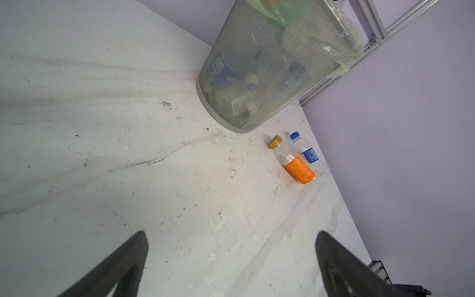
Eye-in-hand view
left or right the orange-label bottle ... right
the orange-label bottle range from camera ... 47 centimetres
